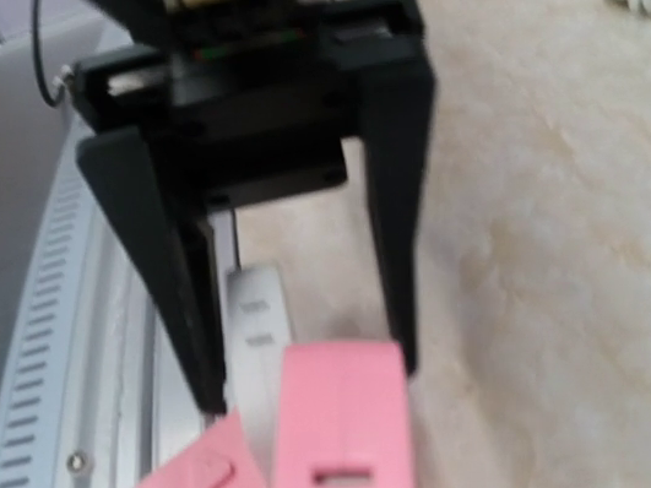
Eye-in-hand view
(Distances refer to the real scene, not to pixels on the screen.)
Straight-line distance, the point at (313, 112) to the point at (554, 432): 0.145 metres.
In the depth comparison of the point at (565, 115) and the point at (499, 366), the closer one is the point at (499, 366).
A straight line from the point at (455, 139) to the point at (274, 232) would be 0.119 metres long.
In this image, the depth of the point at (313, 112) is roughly 0.169 metres.
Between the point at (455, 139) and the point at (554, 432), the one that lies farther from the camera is the point at (455, 139).
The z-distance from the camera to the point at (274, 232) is 0.332 metres.
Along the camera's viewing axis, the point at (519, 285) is 0.270 metres out.
